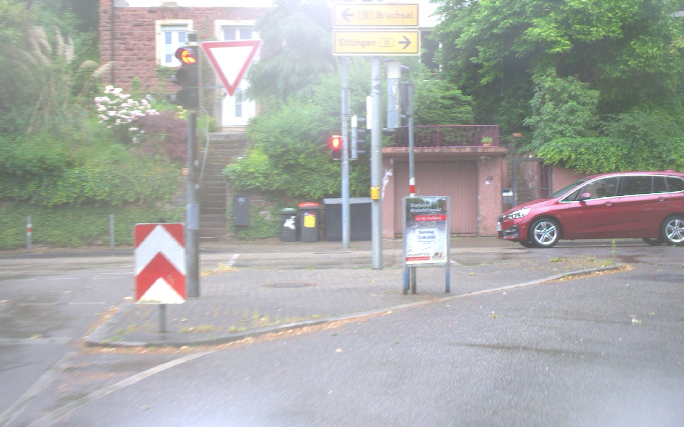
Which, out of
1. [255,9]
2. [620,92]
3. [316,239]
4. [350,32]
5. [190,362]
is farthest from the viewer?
[255,9]

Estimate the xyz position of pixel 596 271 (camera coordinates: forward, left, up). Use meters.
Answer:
(18.17, -3.83, -0.92)

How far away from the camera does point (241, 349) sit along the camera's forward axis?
11.4 metres

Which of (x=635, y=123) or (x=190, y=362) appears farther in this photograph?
(x=635, y=123)

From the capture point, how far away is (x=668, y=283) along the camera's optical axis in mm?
16334

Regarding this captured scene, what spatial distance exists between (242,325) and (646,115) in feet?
79.0

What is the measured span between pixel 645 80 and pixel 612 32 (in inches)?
98.3

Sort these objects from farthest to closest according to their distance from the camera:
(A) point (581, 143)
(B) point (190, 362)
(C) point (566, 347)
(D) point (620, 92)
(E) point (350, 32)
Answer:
(D) point (620, 92) → (A) point (581, 143) → (E) point (350, 32) → (C) point (566, 347) → (B) point (190, 362)

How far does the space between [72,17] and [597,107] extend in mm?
18748

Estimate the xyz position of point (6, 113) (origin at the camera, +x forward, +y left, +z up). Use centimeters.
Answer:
(3674, 1003, 286)

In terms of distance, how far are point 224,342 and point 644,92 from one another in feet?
90.1

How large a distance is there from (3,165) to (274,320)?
73.4 feet

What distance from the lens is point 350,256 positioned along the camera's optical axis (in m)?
11.7

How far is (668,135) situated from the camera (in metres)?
33.2

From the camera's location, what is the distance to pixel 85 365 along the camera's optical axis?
11.4m

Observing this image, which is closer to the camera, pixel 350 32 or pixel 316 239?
pixel 316 239

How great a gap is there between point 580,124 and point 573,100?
3.50 feet

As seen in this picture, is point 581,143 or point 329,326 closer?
point 329,326

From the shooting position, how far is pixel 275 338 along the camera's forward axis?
451 inches

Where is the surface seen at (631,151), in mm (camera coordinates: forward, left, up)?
(32975, -7866, 1550)

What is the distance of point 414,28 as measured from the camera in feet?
64.0

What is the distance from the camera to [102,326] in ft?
40.5

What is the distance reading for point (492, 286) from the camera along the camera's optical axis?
1651 centimetres
